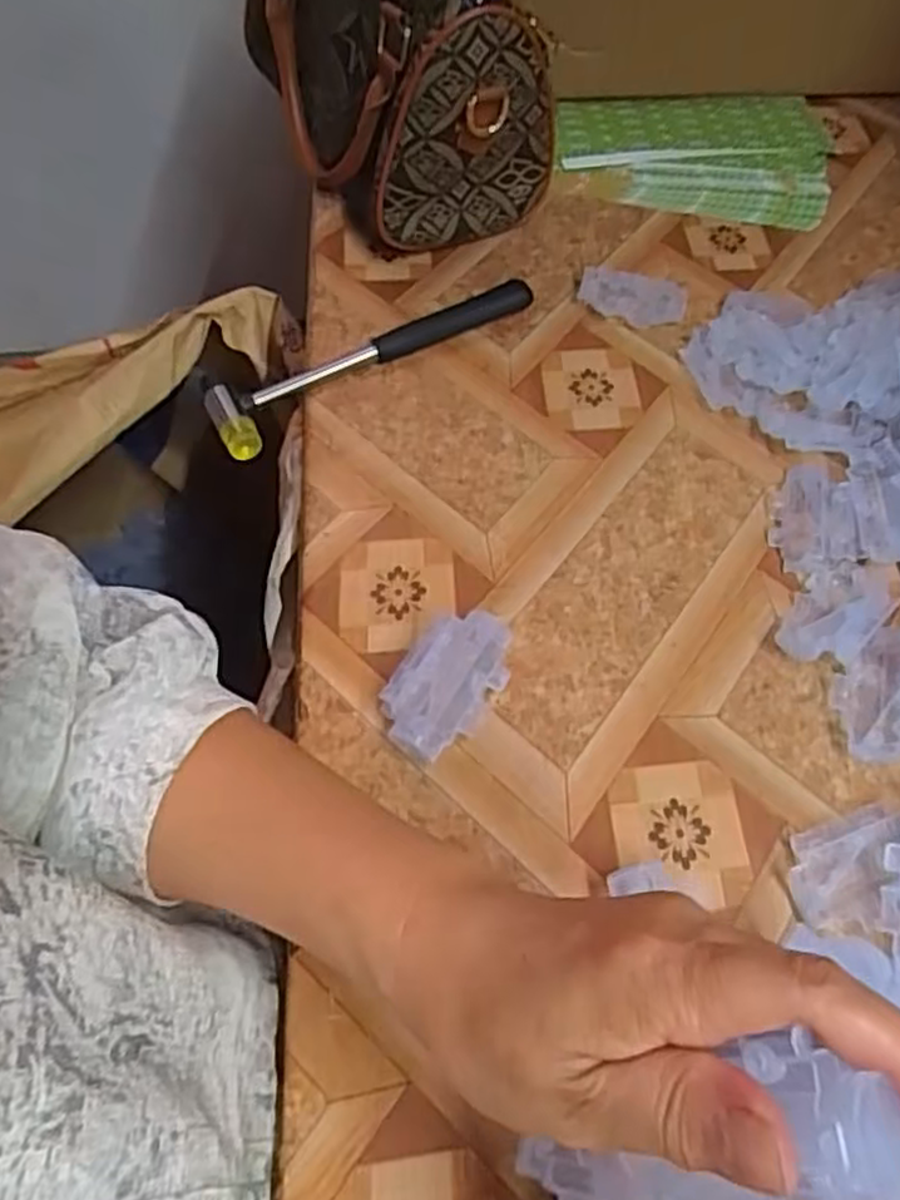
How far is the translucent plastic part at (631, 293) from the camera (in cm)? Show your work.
Opposite edges: (577, 288), (685, 311)
Actual span ≈ 7.3 cm
Apparent span = √((685 - 577)² + (311 - 288)²) = 110 px
Focal length ≈ 860 px
Depth = focal length · actual span / apparent span = 860 · 7.3 / 110 = 57.1 cm
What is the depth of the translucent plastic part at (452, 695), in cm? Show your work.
Opposite edges: (498, 617), (395, 744)
Actual span ≈ 7.5 cm
Apparent span = √((498 - 395)² + (744 - 617)²) = 164 px
Depth = focal length · actual span / apparent span = 860 · 7.5 / 164 = 39.3 cm
